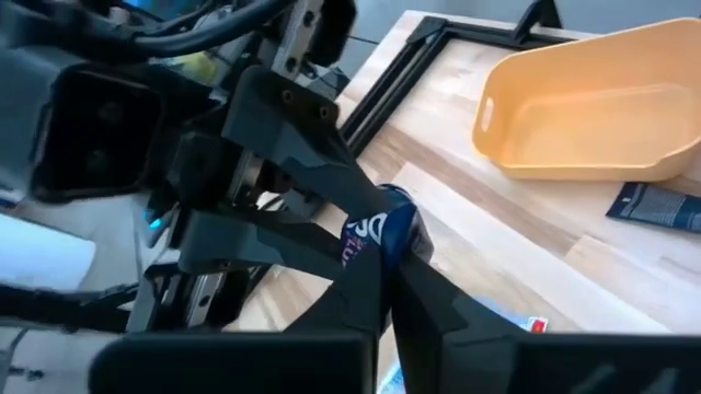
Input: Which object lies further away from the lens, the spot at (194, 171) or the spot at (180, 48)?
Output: spot at (194, 171)
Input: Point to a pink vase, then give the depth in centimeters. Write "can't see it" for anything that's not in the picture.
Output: can't see it
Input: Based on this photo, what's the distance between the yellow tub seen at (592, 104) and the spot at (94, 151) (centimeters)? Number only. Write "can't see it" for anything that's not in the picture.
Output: 49.0
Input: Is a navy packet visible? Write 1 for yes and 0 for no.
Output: 1
